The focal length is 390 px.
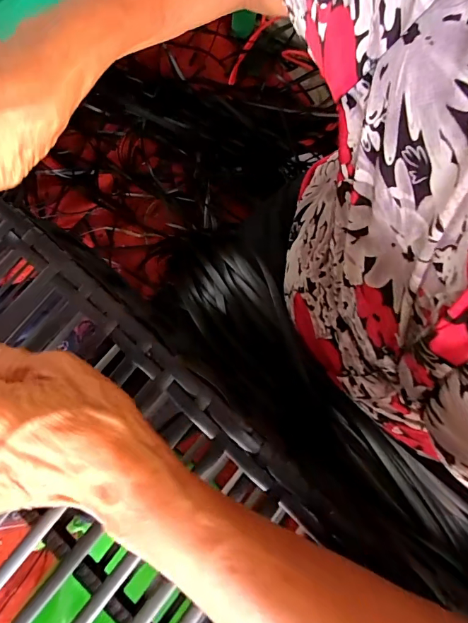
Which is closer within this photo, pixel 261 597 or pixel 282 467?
pixel 261 597

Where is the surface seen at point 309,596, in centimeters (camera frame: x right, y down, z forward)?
(3.0, 11.8, 20.7)

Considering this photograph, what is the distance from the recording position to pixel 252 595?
0.661 ft

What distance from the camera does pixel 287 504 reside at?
277 mm

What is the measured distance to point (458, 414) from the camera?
261 mm

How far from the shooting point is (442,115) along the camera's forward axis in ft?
0.641

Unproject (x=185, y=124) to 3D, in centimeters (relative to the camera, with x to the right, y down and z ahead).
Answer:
(-11.3, -44.0, 83.0)

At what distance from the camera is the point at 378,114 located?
0.225m

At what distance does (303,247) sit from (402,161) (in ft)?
0.584

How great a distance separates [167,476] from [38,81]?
0.200 meters

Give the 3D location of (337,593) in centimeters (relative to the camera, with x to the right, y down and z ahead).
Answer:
(4.4, 12.0, 21.5)

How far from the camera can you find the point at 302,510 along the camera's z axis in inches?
10.91

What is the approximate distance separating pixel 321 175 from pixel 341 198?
16.5 cm

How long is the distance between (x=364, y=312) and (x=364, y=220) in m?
0.077

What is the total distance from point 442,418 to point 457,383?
0.105 feet

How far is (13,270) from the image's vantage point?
0.265m

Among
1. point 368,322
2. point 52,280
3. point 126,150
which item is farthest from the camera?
point 126,150

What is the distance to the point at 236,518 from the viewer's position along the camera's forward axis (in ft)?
0.706

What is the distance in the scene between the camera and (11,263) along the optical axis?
264 mm

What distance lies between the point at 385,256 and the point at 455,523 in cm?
31.7

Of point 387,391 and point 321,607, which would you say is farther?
point 387,391

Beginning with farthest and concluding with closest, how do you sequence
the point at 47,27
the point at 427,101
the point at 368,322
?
1. the point at 368,322
2. the point at 427,101
3. the point at 47,27
